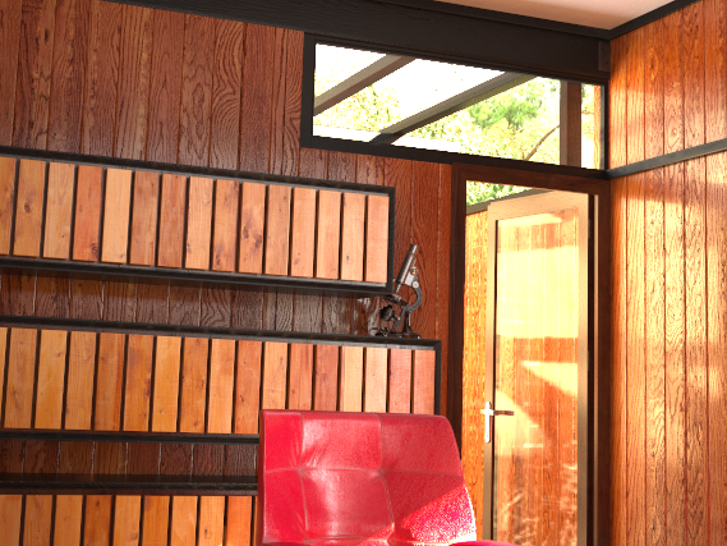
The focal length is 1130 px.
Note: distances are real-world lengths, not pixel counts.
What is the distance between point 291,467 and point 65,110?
1.67 m

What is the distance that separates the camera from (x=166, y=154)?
161 inches

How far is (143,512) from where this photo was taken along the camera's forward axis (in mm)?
3640

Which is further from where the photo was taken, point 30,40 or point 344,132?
point 344,132

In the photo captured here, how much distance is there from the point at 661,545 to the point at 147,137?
2461 mm

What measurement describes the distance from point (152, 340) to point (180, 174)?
22.5 inches

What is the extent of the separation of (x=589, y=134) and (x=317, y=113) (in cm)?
124

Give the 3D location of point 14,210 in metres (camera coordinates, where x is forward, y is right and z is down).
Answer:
(3.56, -1.12, -0.20)

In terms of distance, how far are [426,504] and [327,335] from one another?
3.33 ft

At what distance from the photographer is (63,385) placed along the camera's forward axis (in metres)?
3.56

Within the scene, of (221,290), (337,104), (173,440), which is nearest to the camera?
(173,440)

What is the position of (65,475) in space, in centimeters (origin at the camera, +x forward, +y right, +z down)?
(378, -100, 68)

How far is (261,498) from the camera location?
2832 millimetres

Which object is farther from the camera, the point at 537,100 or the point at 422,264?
the point at 537,100

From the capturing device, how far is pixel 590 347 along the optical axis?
190 inches

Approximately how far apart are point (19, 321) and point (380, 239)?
1285 millimetres

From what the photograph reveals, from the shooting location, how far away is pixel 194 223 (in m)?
3.78

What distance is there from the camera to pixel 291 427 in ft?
9.97

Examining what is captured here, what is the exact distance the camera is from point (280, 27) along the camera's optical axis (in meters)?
4.30

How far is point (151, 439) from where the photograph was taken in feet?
12.1

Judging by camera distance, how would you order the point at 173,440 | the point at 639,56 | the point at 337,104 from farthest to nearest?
the point at 639,56 → the point at 337,104 → the point at 173,440

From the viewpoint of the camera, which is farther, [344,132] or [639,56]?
[639,56]

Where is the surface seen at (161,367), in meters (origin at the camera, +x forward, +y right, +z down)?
(3.69, -0.66, 0.31)
